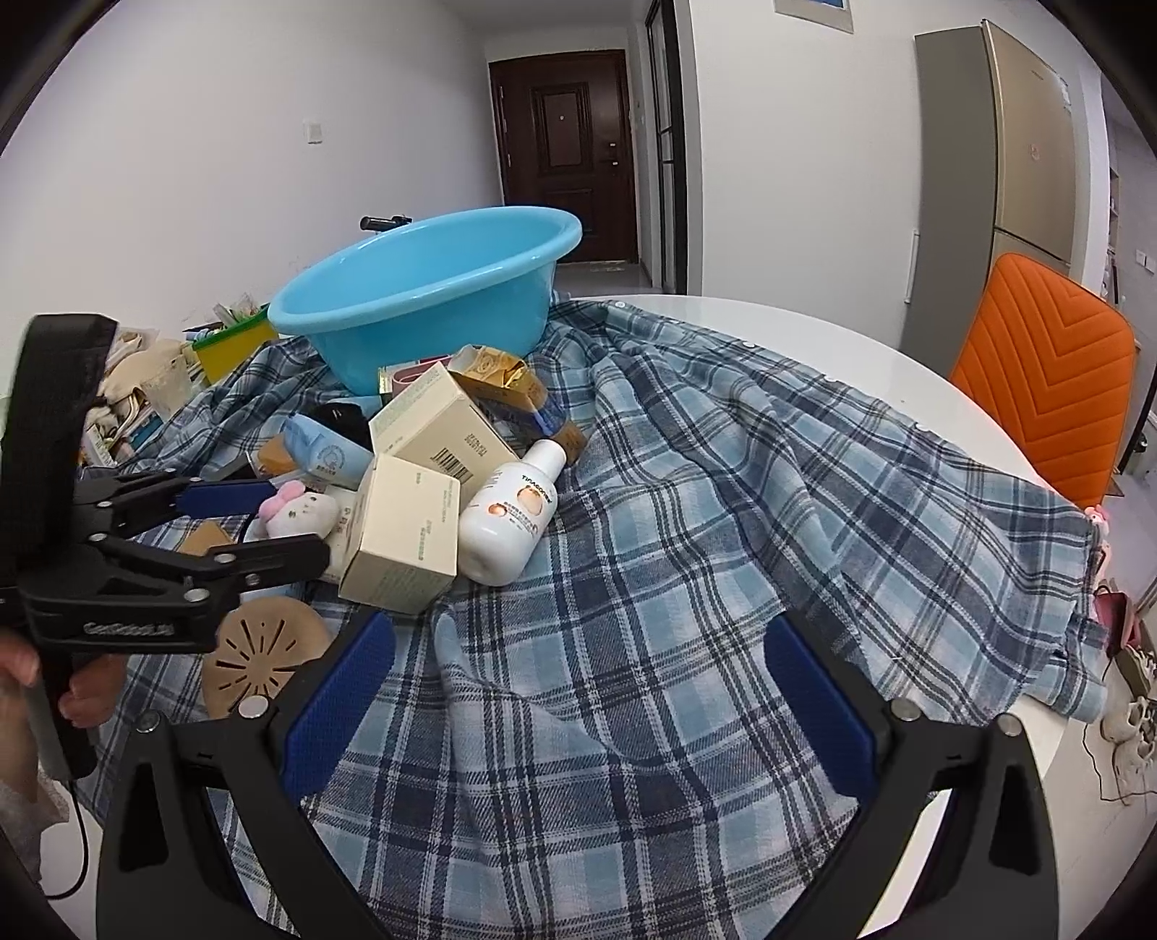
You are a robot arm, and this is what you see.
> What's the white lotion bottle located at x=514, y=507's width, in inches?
About 1.4 in across.
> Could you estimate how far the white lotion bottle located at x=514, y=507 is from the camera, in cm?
Approximately 20.4 cm.
